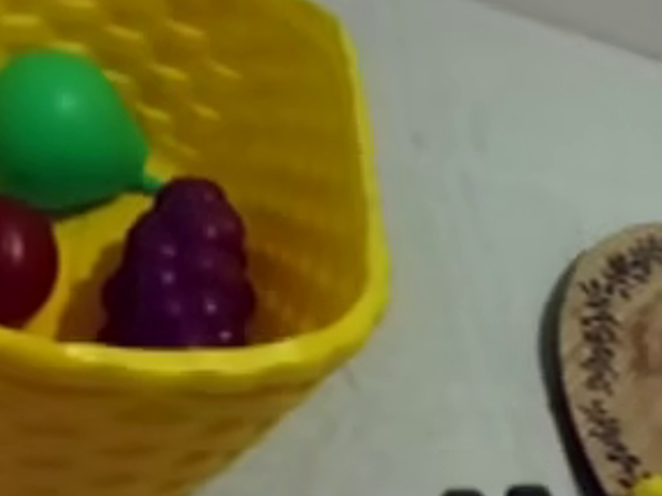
> What distance separates the green pear @ [51, 125] from the surface at [610, 301] in cm? Answer in JSON.
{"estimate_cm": 27.7}
> Nearer to camera: the surface at [476, 211], or the green pear @ [51, 125]? Answer in JSON.
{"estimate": "green pear @ [51, 125]"}
> How far into the scene is the surface at [610, 301], counting from the camera in cm? Answer in JSON.
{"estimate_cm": 43.1}
> What's nearer the camera in this picture, the surface at [582, 118] or the surface at [162, 213]? Answer in JSON.
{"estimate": "surface at [162, 213]"}
> Camera distance of the surface at [192, 317] in cm? Answer in JSON.
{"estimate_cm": 29.5}
> Which one is closer up, the surface at [425, 185] or the surface at [192, 238]? Answer in JSON.
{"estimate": "surface at [192, 238]"}
